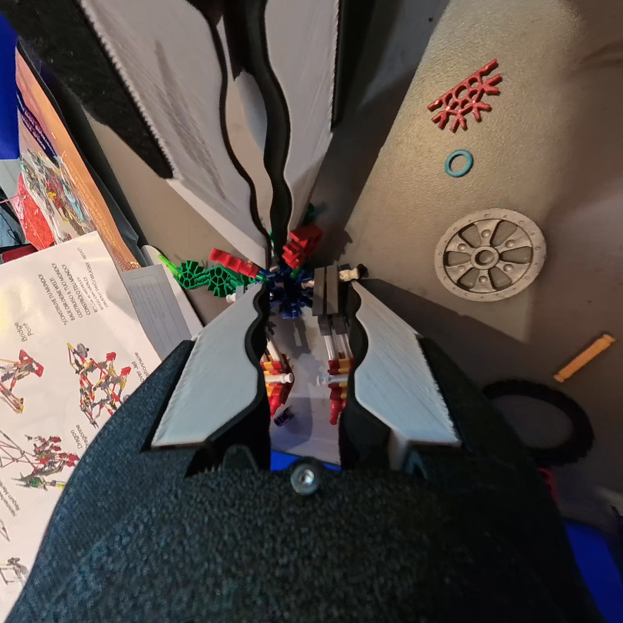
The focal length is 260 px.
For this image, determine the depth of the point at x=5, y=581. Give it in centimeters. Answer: 14.6
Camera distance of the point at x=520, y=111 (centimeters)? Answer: 9.2
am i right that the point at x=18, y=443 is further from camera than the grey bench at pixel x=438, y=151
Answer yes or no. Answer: yes
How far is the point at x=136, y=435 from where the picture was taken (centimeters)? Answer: 6.3
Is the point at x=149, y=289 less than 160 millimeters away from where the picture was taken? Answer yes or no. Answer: no
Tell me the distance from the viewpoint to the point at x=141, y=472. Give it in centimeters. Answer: 5.6
